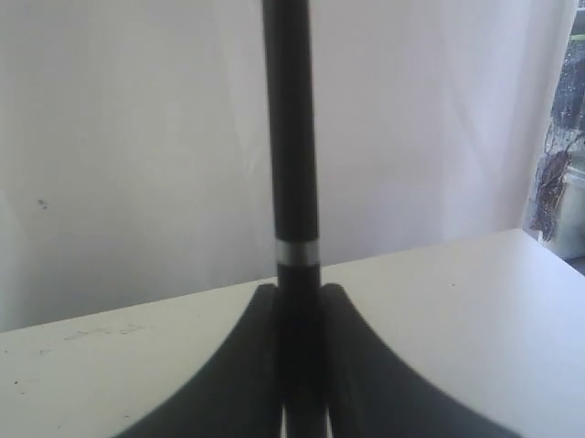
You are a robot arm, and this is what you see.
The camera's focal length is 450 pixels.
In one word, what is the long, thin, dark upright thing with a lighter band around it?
Pole

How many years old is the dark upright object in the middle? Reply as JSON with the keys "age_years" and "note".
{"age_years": null, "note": "can't tell from the photo"}

Check the photo: how much farther is the point at x=72, y=19 than the spot at x=290, y=136 in millimeters? Digits only.
328

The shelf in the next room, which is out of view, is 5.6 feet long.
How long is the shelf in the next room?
5.6 feet

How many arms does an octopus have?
Eight arms

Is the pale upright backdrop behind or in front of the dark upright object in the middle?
Behind it

